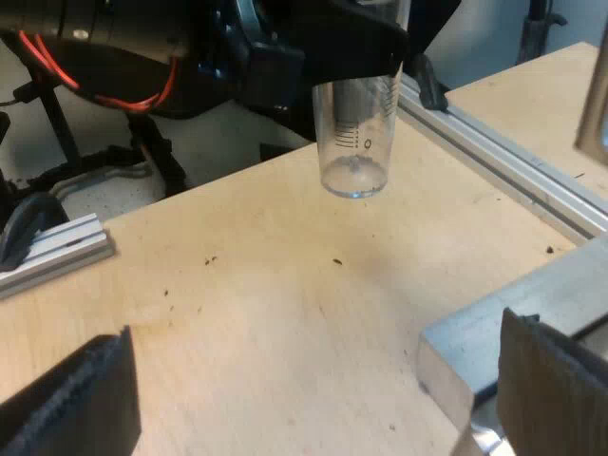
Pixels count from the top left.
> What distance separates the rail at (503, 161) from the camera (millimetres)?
I'd estimate 511 millimetres.
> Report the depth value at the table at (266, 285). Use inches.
It's 18.1 inches away.
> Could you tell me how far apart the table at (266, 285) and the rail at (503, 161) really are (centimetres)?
It's about 23.5 centimetres.
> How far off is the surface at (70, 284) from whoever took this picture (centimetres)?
I'd estimate 47.7 centimetres.
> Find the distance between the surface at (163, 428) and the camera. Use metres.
I'd say 0.376 metres.
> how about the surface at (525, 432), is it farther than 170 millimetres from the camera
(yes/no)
No.
